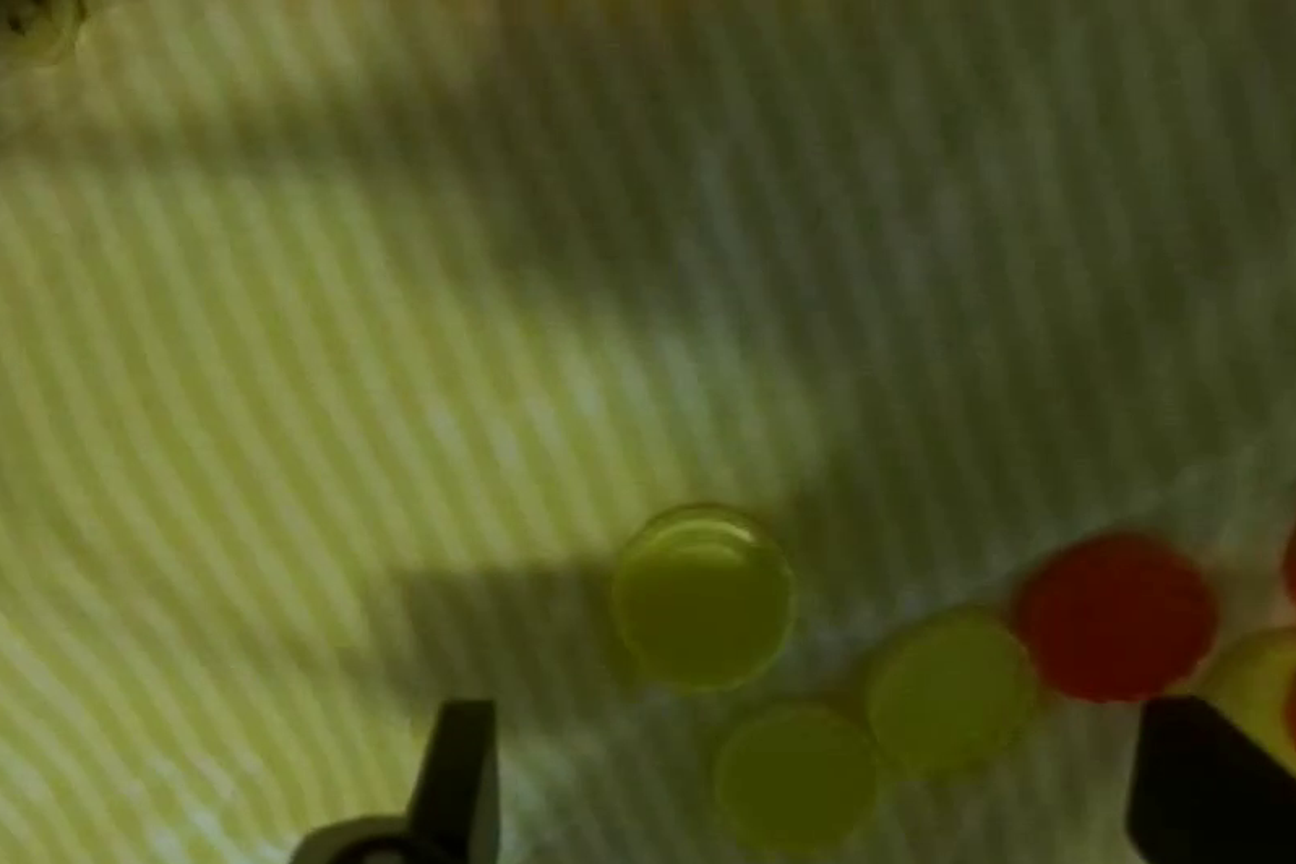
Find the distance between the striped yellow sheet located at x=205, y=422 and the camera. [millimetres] It's 203 mm away.
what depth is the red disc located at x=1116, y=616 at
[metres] 0.206 m or so.
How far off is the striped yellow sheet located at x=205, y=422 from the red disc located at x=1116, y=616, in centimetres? I get 16.0 cm.
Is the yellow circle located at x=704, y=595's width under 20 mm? No.
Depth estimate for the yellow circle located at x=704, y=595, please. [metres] Close to 0.205 m.
